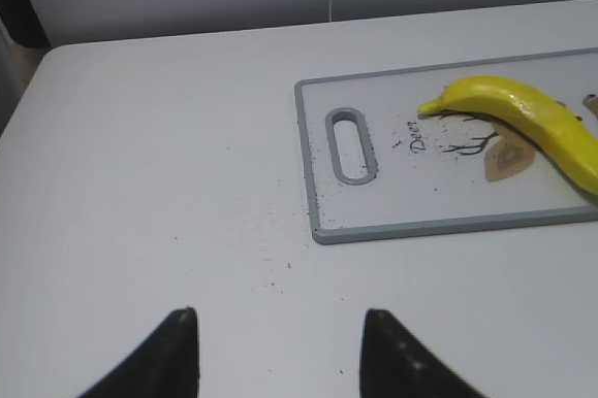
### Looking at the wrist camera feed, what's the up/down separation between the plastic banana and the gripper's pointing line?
5 mm up.

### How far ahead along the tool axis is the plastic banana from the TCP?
377 mm.

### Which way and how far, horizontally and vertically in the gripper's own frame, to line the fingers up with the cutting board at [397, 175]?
110 mm to the right; 57 mm down.

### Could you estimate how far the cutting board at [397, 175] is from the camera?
460 mm.

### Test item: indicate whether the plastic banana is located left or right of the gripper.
Right.

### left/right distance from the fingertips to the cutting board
110 mm to the right.

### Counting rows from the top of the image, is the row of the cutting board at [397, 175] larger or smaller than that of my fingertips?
Smaller.

